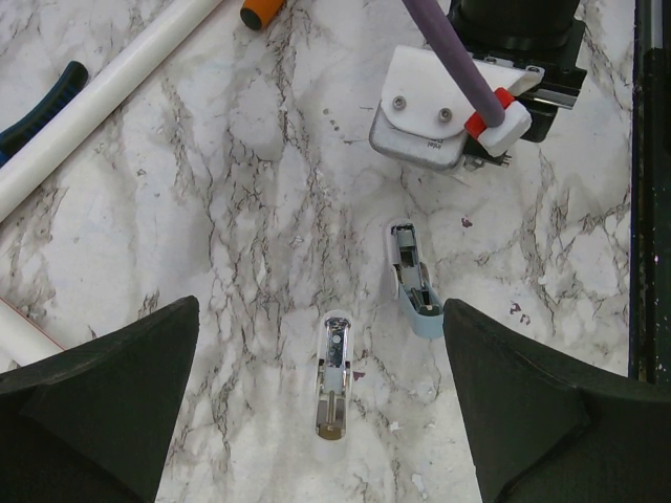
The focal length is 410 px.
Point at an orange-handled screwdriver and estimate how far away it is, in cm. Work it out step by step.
Position in the image: (262, 15)
Opposite edges: (240, 15), (275, 15)
Apparent span = 275 - 240 = 35 px
True span ≈ 3.1 cm
Depth = focal length · true span / apparent span = 410 · 3.1 / 35 = 36.3 cm
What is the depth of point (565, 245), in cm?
34.1
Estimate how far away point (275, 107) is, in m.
0.363
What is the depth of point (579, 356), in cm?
32.2
